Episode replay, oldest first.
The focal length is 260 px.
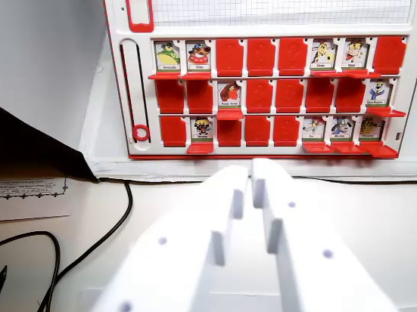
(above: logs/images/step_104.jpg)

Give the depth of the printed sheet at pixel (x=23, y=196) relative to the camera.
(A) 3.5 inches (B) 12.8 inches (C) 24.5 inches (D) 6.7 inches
(B) 12.8 inches
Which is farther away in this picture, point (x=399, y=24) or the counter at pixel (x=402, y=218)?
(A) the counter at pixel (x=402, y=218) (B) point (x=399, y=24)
(A) the counter at pixel (x=402, y=218)
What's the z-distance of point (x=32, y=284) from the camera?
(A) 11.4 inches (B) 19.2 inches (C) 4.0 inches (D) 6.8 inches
(A) 11.4 inches
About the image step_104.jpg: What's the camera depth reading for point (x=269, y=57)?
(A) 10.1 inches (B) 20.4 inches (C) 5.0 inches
(A) 10.1 inches
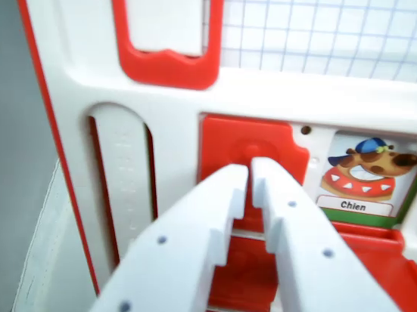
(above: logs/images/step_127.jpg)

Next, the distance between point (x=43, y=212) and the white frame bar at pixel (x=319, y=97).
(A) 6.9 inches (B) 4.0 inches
(A) 6.9 inches
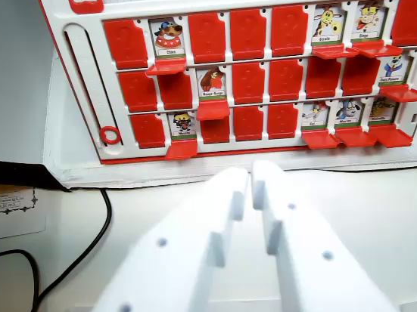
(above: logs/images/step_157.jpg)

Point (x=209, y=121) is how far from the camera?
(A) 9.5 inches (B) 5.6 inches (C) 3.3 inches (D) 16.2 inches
(A) 9.5 inches
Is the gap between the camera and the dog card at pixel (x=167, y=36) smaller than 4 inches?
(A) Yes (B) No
(B) No
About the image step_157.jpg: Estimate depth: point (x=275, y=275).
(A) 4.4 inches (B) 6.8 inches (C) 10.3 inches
(C) 10.3 inches
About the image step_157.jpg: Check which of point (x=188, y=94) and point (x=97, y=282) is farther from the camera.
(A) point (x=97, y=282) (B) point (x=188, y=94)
(A) point (x=97, y=282)
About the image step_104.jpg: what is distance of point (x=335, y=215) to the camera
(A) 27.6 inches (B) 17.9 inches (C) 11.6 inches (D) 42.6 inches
(C) 11.6 inches
